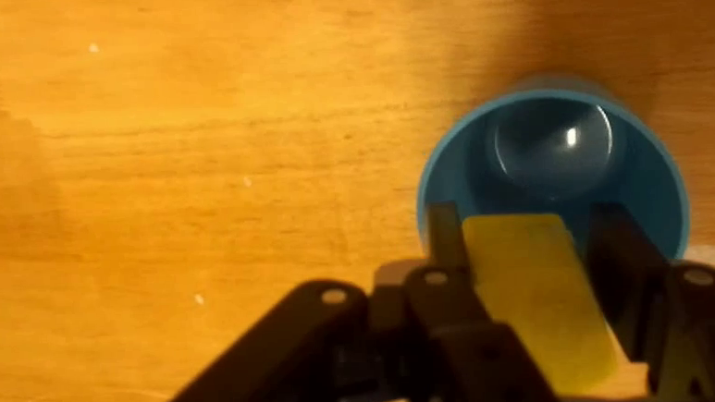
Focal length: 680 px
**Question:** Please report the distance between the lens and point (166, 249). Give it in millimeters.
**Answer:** 336

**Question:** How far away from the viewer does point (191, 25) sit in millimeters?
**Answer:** 289

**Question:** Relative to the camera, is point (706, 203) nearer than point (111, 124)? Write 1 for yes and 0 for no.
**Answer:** 1

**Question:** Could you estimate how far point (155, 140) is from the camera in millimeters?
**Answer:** 315

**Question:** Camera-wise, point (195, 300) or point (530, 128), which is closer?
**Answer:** point (530, 128)

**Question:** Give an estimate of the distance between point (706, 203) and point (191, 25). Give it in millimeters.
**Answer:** 218

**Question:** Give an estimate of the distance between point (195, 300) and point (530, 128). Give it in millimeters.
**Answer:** 186

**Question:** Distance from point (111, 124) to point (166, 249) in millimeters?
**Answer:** 64

